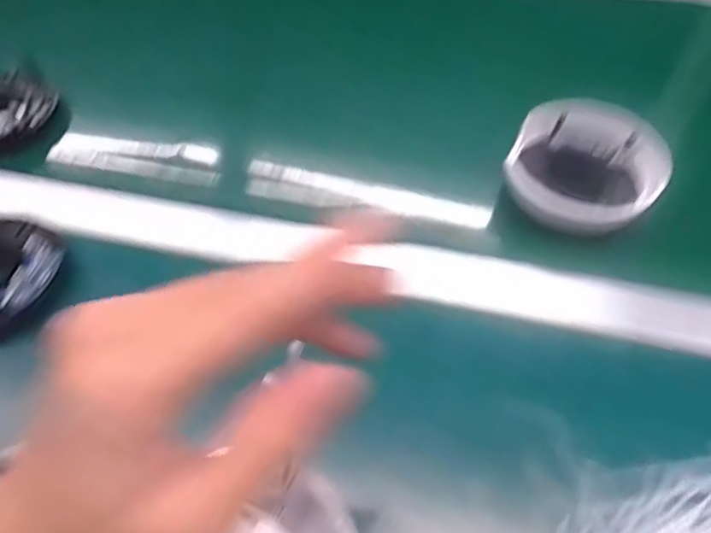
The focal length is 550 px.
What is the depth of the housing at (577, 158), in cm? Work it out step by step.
Endpoints: (502, 166), (673, 166)
Actual size ≈ 13.9 cm
Size in pixels = 673 - 502 = 171 px
Depth = focal length × actual size / size in pixels = 550 × 13.9 / 171 = 44.7 cm
